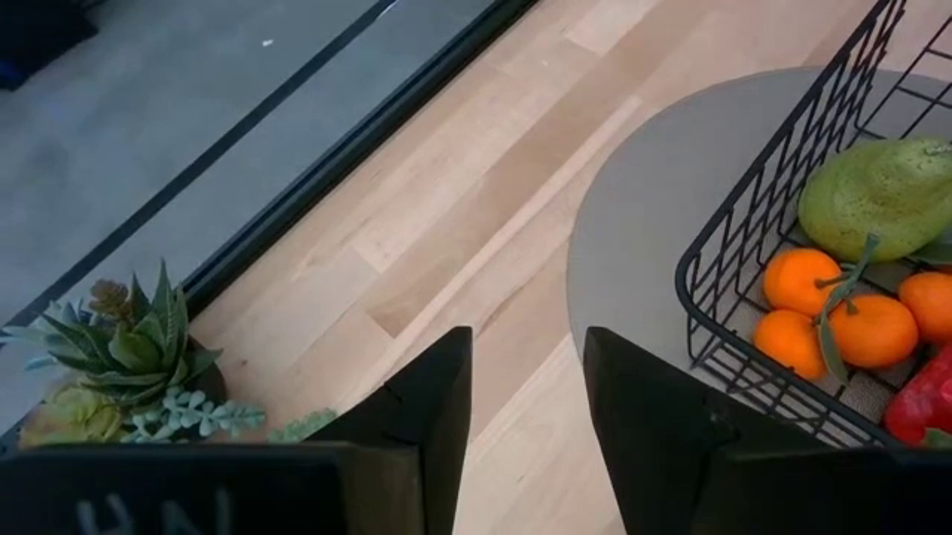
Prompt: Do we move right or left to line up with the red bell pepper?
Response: Right

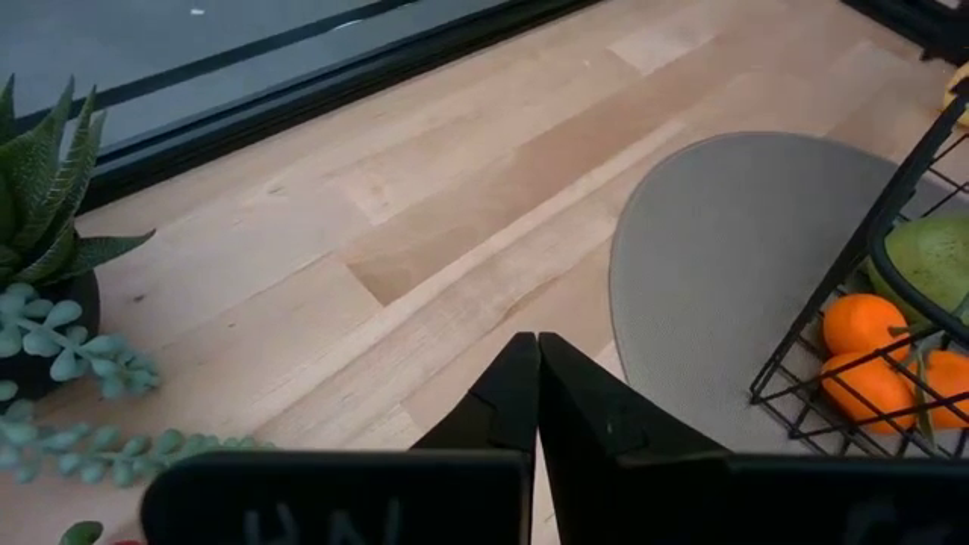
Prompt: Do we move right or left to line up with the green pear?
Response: Right

